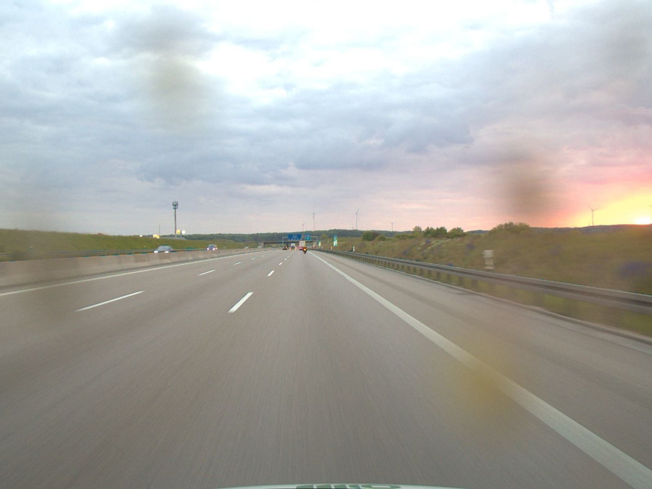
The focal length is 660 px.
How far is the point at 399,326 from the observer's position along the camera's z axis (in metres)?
12.6

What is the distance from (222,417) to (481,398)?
2.67 meters

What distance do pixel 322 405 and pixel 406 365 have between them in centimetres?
239

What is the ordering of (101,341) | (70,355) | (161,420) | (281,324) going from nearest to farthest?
1. (161,420)
2. (70,355)
3. (101,341)
4. (281,324)

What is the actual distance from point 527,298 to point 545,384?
10733mm

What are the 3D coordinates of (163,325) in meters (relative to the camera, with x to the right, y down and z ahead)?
(-3.04, 1.45, 12.26)

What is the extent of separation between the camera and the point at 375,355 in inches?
361

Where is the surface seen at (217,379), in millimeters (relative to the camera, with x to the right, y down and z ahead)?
(-1231, 1461, 7431)

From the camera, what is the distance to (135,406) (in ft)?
20.2

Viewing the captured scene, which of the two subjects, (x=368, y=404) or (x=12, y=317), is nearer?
(x=368, y=404)

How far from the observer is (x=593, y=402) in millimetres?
6507

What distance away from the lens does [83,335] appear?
10.9m

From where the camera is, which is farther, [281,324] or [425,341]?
[281,324]

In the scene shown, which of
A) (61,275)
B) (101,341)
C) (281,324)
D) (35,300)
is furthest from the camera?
(61,275)

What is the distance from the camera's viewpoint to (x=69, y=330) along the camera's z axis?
11517 millimetres

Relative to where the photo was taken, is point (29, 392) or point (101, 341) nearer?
point (29, 392)

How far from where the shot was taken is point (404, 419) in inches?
230

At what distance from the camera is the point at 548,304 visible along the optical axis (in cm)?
1616

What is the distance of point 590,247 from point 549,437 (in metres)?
17.8

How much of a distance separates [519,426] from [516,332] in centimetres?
638

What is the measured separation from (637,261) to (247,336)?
10.7 metres

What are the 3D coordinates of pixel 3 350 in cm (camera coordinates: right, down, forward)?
(-460, 144, 932)

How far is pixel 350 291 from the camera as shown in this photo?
21.7m
